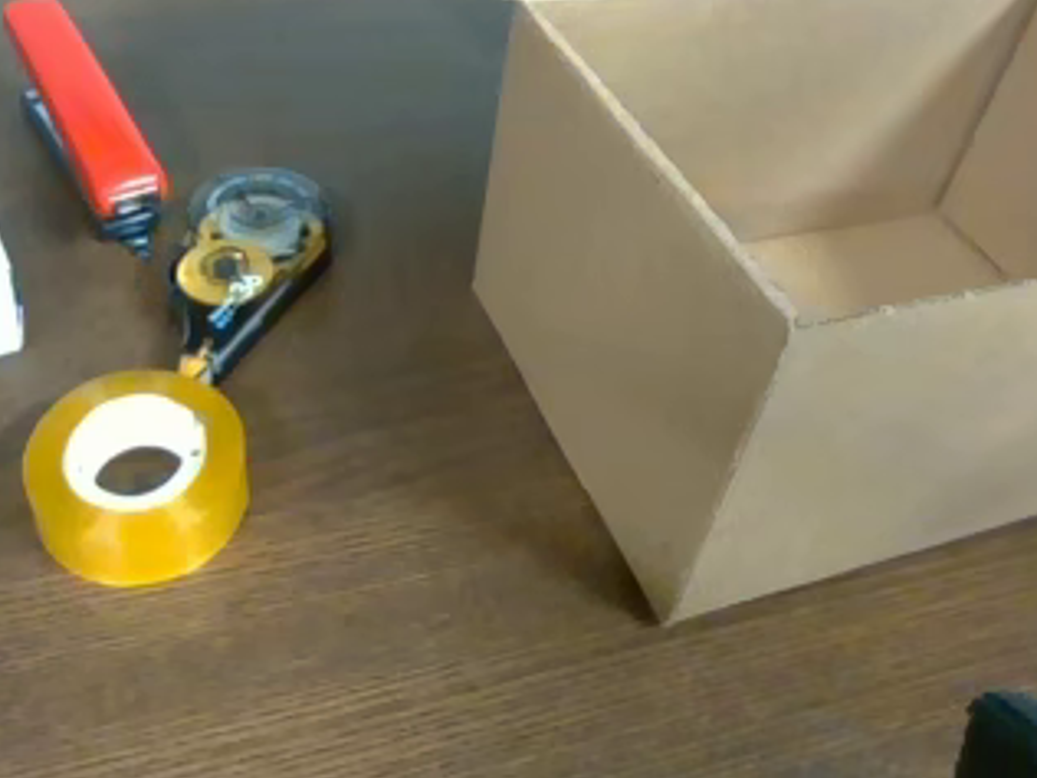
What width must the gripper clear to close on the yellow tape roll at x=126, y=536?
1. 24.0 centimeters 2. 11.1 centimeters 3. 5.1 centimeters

3

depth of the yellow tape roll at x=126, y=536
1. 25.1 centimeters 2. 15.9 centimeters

1

